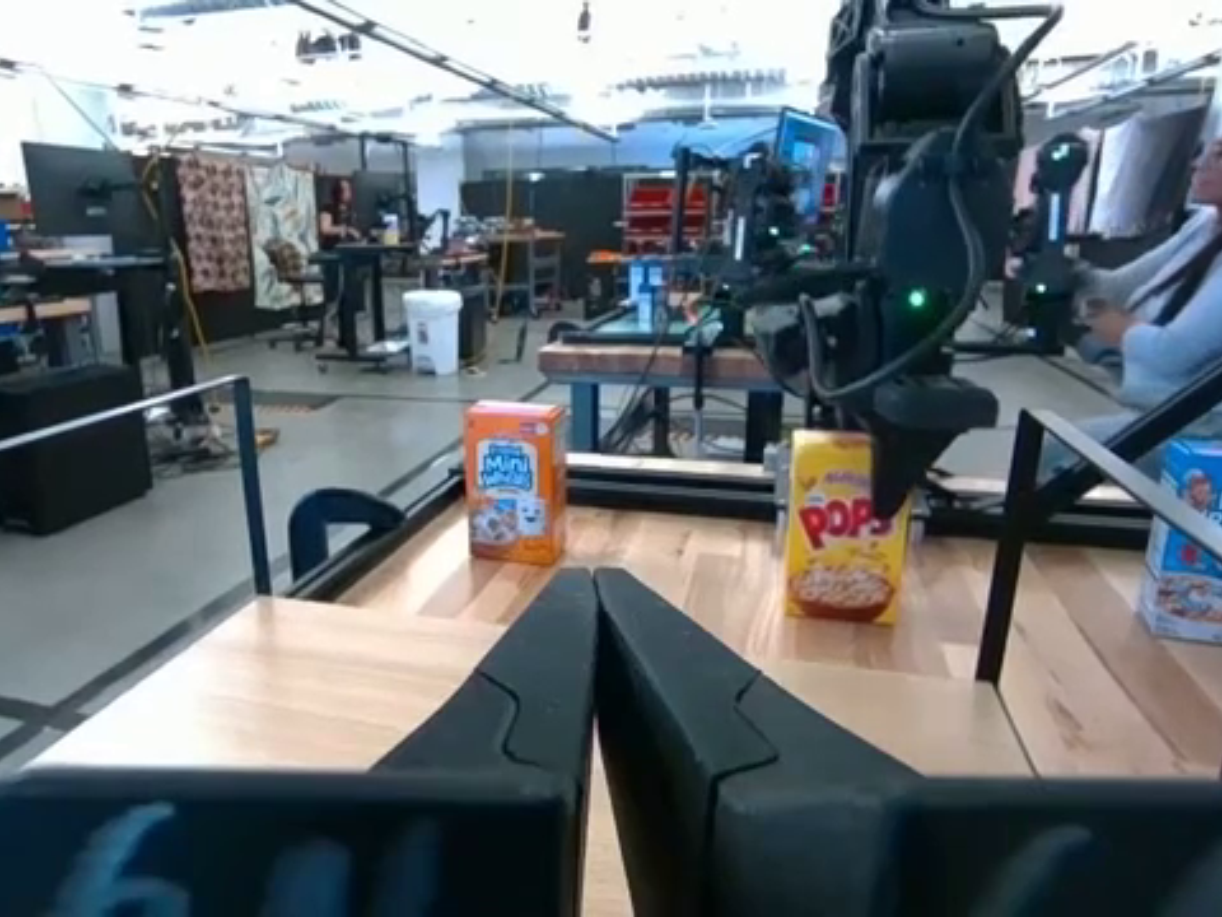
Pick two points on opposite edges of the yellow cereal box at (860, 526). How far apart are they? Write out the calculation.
True span ~ 7.2 cm
Opposite edges: (790, 524), (907, 529)
Apparent span = sqrt((907 - 790)**2 + (529 - 524)**2) = 117 px
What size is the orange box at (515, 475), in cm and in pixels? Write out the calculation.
True span ~ 12.8 cm
Opposite edges: (515, 403), (515, 561)
Apparent span = 561 - 403 = 158 px
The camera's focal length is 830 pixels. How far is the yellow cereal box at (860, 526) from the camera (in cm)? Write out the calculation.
Depth = focal length * true span / apparent span = 830 * 7.2 / 117 = 51.1 cm
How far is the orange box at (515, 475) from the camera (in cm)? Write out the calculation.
Depth = focal length * true span / apparent span = 830 * 12.8 / 158 = 67.2 cm
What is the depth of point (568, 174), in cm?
459.3
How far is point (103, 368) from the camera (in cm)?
344.0
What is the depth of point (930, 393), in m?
0.431
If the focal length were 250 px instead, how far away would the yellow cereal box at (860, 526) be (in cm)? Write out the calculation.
Depth = focal length * true span / apparent span = 250 * 7.2 / 117 = 15.4 cm
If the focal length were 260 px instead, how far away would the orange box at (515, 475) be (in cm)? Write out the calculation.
Depth = focal length * true span / apparent span = 260 * 12.8 / 158 = 21.1 cm
